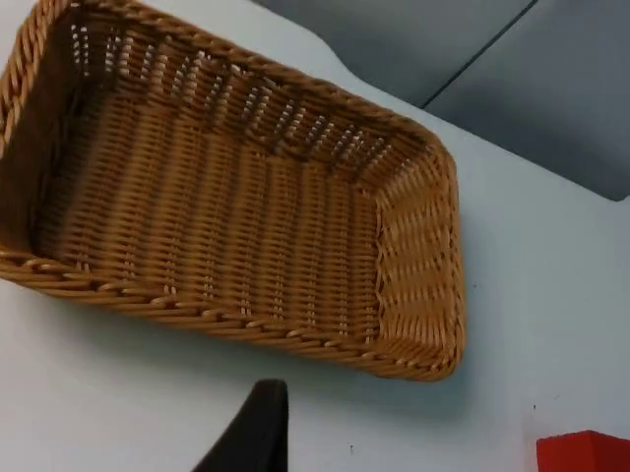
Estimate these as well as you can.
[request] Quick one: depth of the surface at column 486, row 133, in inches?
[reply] 27.4 inches
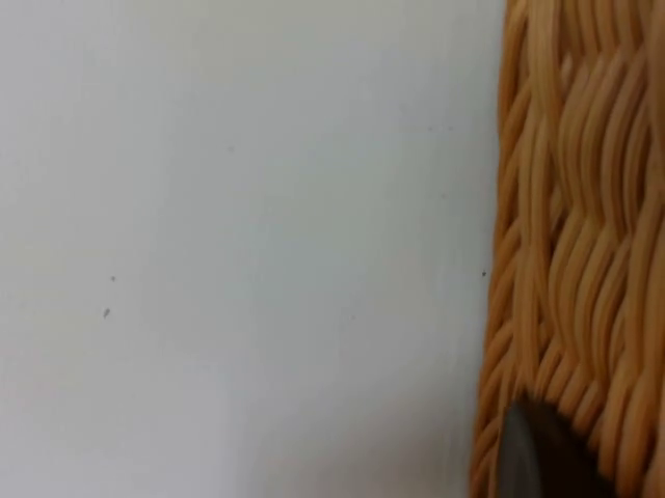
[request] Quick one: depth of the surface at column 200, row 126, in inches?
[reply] 5.4 inches
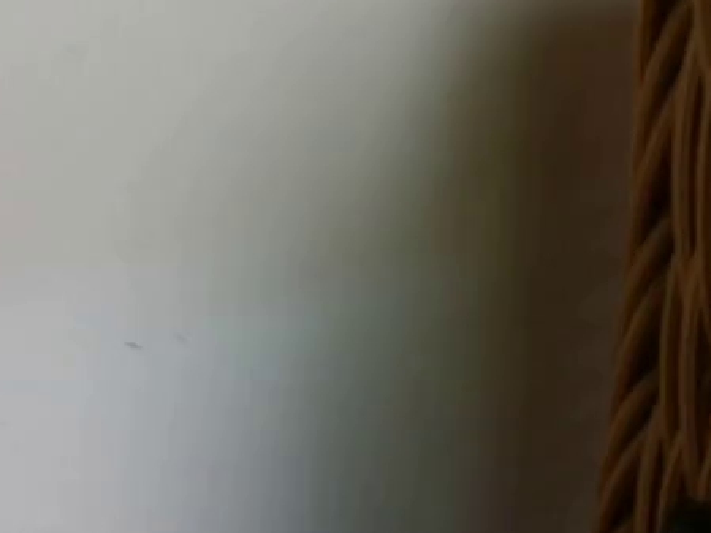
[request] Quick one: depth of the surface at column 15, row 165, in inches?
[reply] 5.3 inches
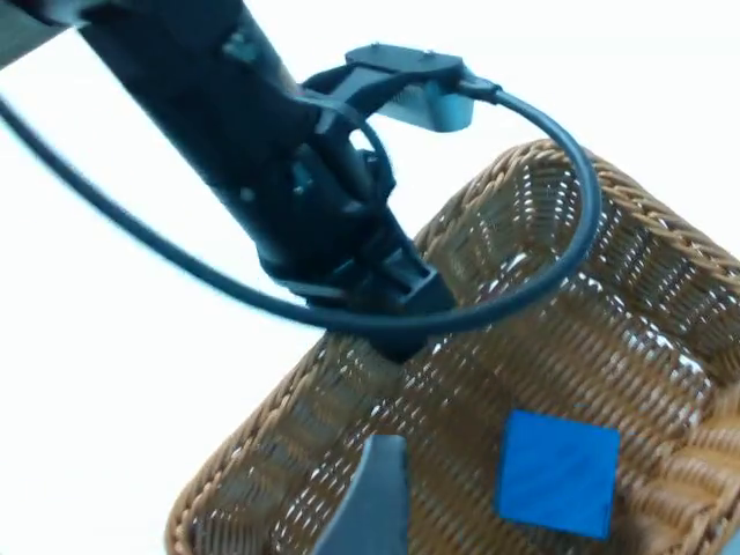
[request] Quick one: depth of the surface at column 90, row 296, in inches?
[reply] 20.9 inches
